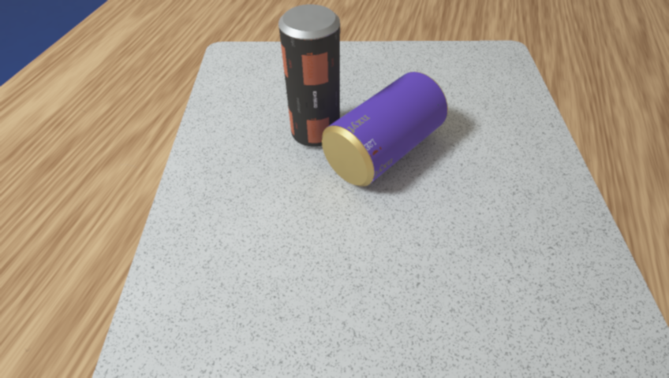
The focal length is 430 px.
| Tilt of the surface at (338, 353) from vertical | 90 deg |
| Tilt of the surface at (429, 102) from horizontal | 44 deg |
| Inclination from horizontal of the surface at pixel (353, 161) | 90 deg |
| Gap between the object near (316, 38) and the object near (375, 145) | 1.1 cm |
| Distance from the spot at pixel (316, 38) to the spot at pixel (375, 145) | 10.2 cm |
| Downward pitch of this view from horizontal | 50 deg |
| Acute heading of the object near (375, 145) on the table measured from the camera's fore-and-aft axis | 45 deg |
